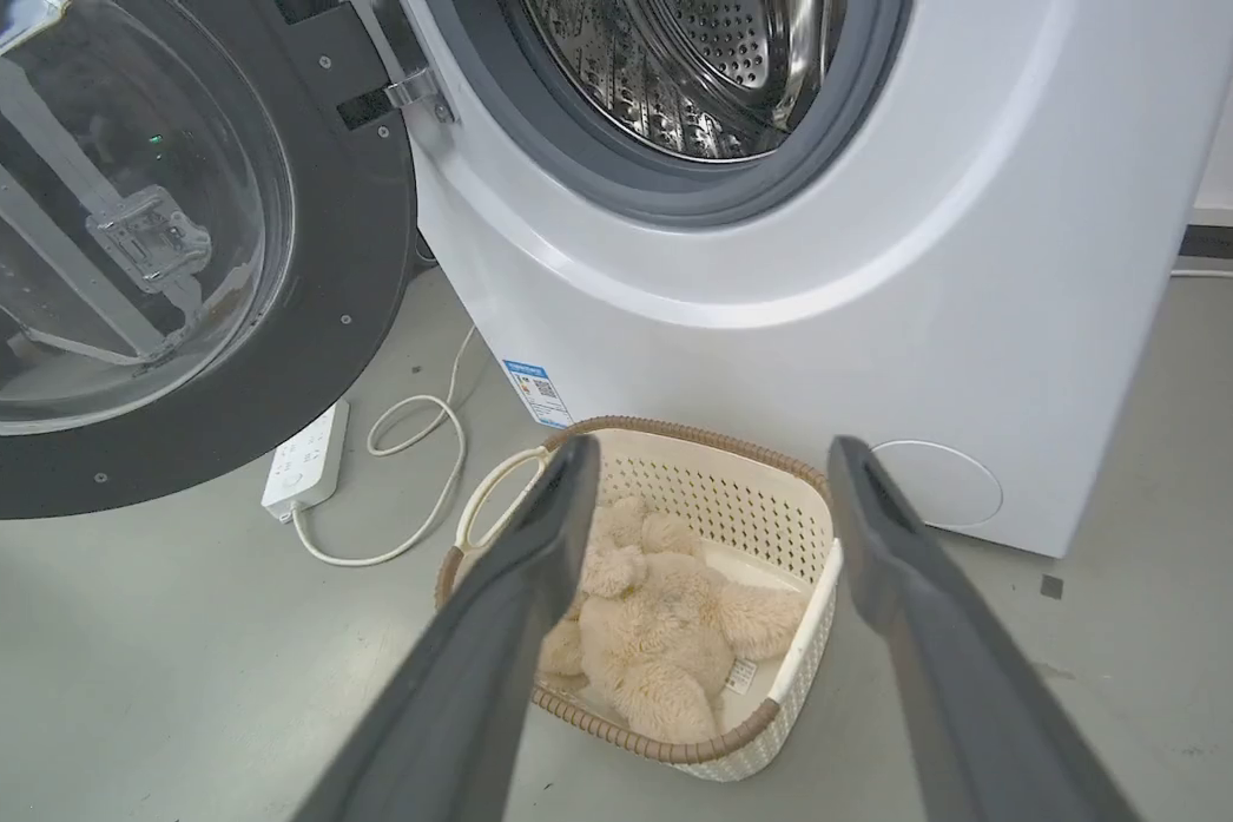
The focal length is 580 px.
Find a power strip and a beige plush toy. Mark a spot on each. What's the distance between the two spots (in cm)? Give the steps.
Power strip: at (308, 458), depth ≈ 86.0 cm
Beige plush toy: at (670, 620), depth ≈ 44.1 cm
Gap in the image plane ≈ 56.7 cm
Depth gap = 86.0 - 44.1 = 41.9 cm
Distance = √(gap in the image plane² + depth gap²) = √(56.7² + 41.9²) = 70.5 cm
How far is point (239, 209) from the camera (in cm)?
39.5
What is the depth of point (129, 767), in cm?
58.7
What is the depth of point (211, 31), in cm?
35.1
